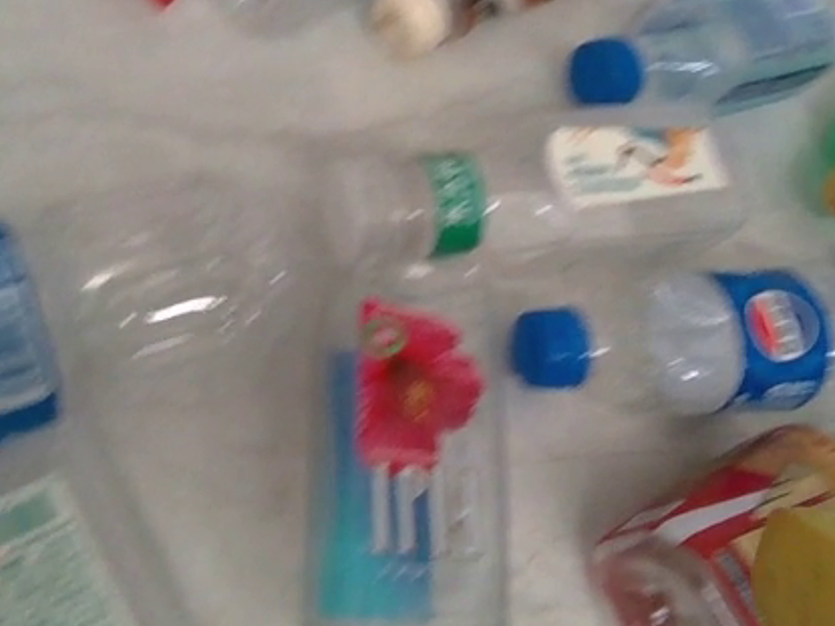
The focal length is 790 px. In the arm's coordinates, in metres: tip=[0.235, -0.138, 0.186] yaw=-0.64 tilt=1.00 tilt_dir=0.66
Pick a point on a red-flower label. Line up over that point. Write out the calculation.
Red-flower label: at (405, 478)
Where the gripper would land: (165, 619)
Error right in the picture ≈ 0.060 m
Error up in the picture ≈ 0.037 m
Picture right, in the arm's axes = (cos(yaw), sin(yaw)) = (cos(-0.64), sin(-0.64)) = (0.802, -0.597)
Picture up, in the arm's axes = (-sin(yaw), cos(yaw)) = (0.597, 0.802)
Move = error right × picture right + error up × picture up = 0.060 × (0.802, -0.597) + 0.037 × (0.597, 0.802) = (0.070, -0.006) m
New position = tip + move = (0.235, -0.138) + (0.070, -0.006) = (0.305, -0.144) m
Length of the move = √(0.070² + (-0.006)²) = 0.070 m
Lined up before moving (within 0.02 m)? 0.070 ≥ 0.02, so no
